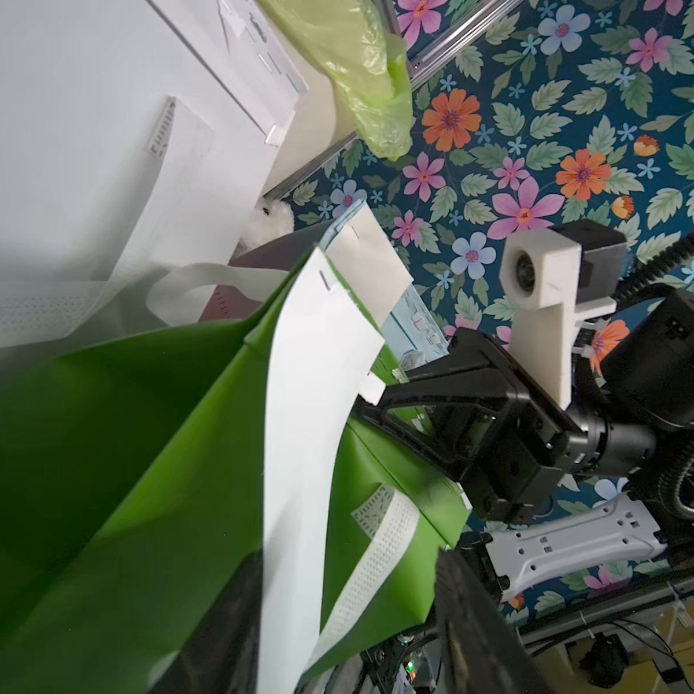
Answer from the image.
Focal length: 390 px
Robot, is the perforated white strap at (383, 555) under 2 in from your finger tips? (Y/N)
N
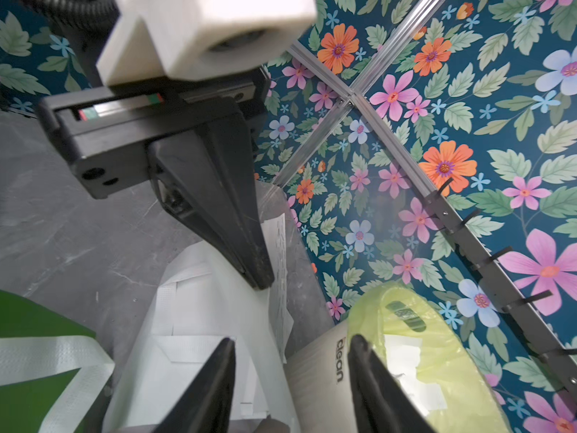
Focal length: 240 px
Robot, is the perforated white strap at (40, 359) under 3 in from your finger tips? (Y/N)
N
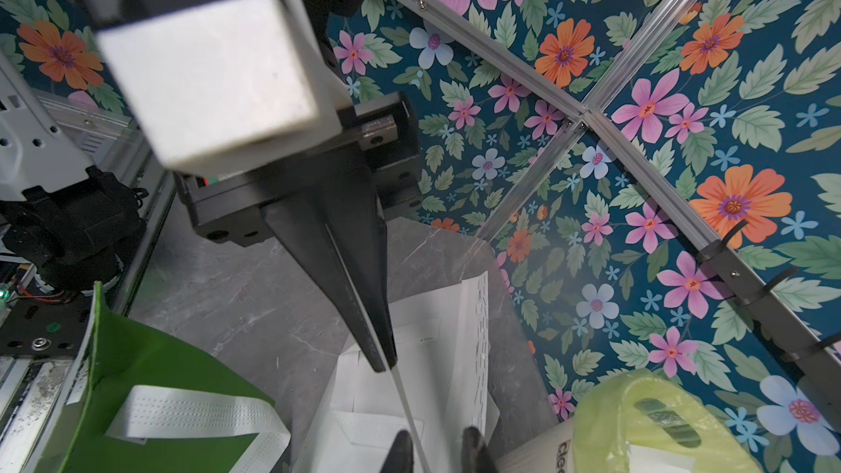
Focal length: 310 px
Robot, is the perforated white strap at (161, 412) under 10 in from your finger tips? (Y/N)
Y
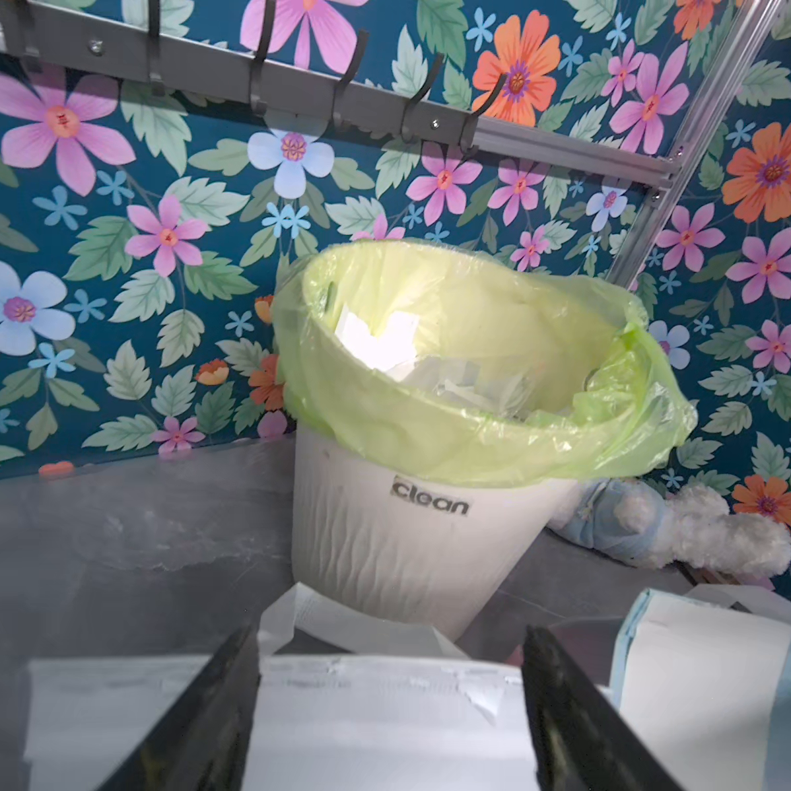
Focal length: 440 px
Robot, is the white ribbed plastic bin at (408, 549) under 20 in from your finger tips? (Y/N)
Y
